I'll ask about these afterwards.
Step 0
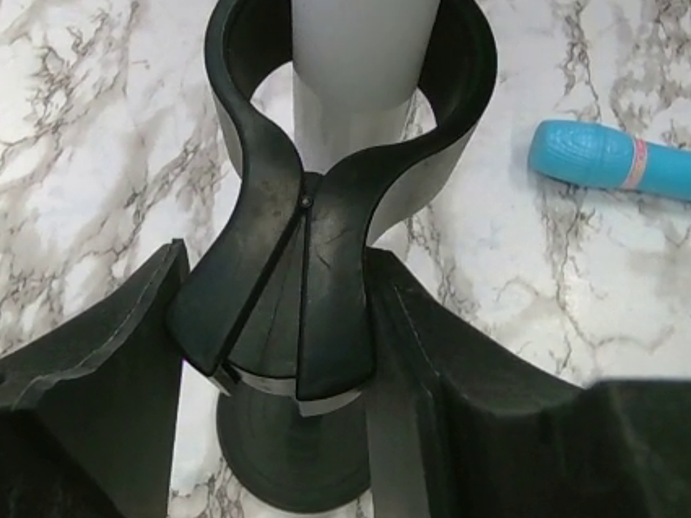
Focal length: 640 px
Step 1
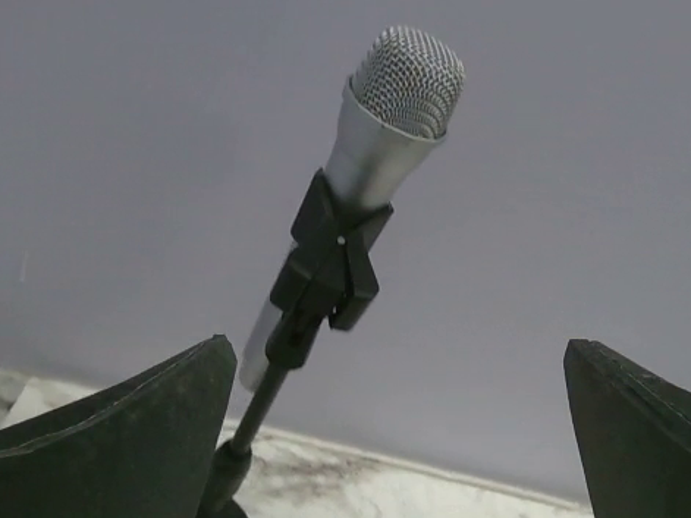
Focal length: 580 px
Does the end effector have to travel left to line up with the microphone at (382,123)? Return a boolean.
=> True
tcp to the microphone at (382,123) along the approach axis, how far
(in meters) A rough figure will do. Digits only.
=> 0.12
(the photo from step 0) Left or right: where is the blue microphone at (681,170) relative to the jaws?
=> right
